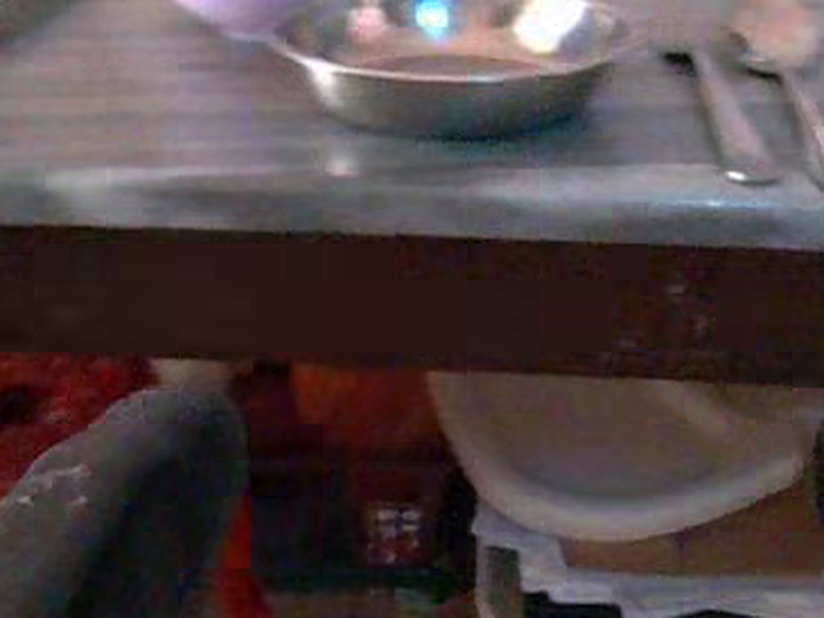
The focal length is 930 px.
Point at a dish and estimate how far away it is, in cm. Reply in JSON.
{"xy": [448, 53], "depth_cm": 38.8}
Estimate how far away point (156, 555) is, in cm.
7.7
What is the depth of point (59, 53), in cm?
40.3
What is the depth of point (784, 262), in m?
0.31
